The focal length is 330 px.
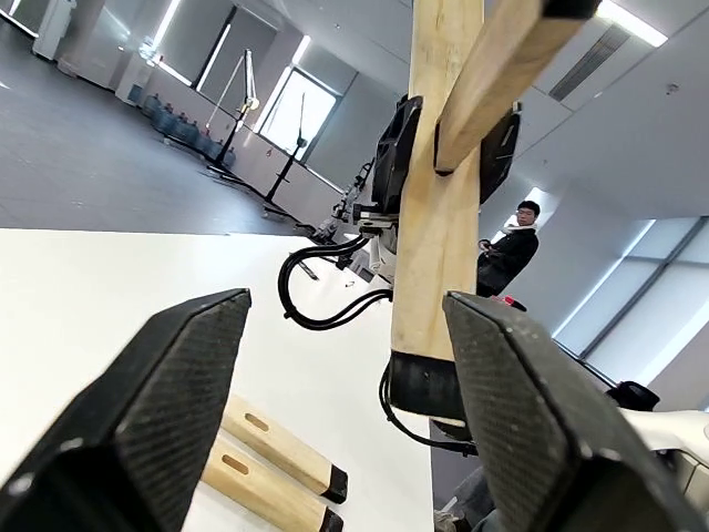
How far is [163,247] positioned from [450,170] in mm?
655

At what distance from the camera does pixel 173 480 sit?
0.202 feet

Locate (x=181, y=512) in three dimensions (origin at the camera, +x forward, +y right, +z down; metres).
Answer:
(0.065, -0.034, 0.044)

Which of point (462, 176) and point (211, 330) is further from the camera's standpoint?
point (462, 176)

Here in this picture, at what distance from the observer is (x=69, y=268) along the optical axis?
1.518 feet

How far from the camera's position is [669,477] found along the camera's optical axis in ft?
0.141

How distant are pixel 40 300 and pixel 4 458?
209mm

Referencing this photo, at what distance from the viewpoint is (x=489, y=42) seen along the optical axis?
0.455 ft

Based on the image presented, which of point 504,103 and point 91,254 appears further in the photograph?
point 91,254

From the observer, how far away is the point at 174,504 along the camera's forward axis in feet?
0.204

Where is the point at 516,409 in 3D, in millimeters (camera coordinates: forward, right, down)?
(61, 29, 23)

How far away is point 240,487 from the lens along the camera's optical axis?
12.76 inches

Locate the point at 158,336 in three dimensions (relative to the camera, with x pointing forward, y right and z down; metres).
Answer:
(0.065, -0.038, 0.010)

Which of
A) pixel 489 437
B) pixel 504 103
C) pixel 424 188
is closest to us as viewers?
pixel 489 437

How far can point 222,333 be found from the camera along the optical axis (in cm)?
8.3

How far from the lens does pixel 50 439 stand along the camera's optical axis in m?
0.046

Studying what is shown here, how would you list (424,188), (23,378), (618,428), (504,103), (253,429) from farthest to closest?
(253,429) > (23,378) > (424,188) > (504,103) > (618,428)

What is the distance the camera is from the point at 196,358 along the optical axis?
0.070m

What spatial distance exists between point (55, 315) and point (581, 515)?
0.504m

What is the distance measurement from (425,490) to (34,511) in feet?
1.927

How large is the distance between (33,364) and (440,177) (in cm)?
40.4

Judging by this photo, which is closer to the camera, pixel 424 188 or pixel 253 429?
pixel 424 188

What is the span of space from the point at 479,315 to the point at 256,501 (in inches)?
13.56
